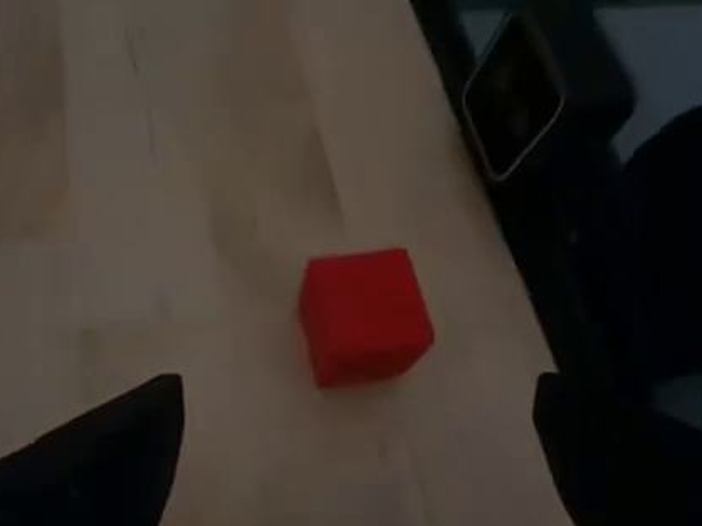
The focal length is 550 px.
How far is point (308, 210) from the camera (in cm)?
19.3
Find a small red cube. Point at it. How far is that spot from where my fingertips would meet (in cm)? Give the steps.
Where the fingertips would meet: at (365, 402), depth ≈ 11.0 cm
Small red cube: at (365, 315), depth ≈ 14.8 cm
Ahead = object depth − fingertip depth = 14.8 − 11.0 = 3.8 cm
Right of the fingertips ≈ 0.4 cm
Down from the fingertips ≈ -1.7 cm
Straight-line distance = √(ahead² + right² + down²) = √(3.8² + 0.4² + (-1.7)²) = 4.2 cm
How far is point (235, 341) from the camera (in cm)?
17.1
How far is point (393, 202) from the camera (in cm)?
19.9
